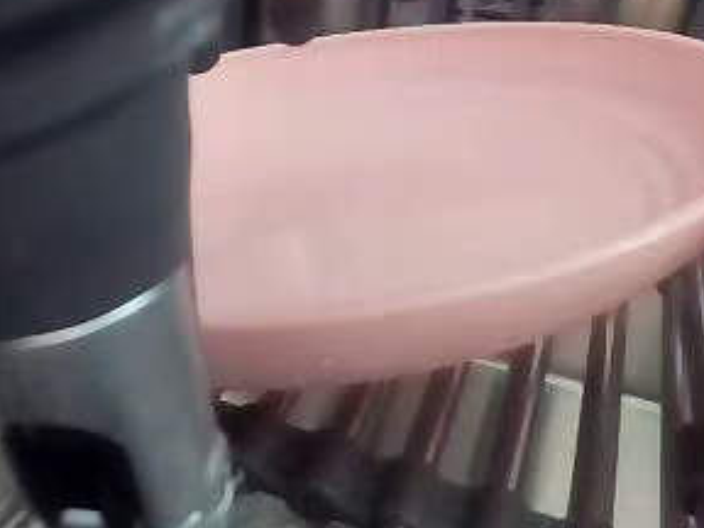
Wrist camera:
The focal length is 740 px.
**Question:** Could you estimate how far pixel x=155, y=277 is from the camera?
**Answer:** about 5.9 cm

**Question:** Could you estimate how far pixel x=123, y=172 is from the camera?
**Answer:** about 5.2 cm

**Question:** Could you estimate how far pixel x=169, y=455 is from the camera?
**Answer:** about 6.5 cm

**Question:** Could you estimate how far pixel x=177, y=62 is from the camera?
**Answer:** about 5.2 cm

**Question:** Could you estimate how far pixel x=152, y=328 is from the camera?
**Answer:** about 6.0 cm

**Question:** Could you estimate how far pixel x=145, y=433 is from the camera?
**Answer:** about 6.2 cm

